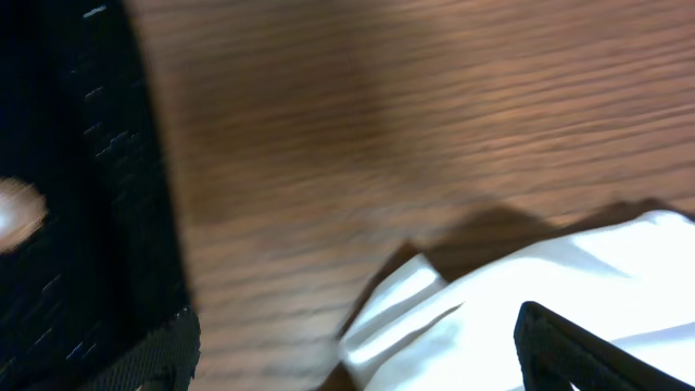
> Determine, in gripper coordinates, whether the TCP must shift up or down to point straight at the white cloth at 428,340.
Down.
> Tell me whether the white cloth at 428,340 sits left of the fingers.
No.
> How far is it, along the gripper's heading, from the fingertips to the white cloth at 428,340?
Around 4.8 centimetres.
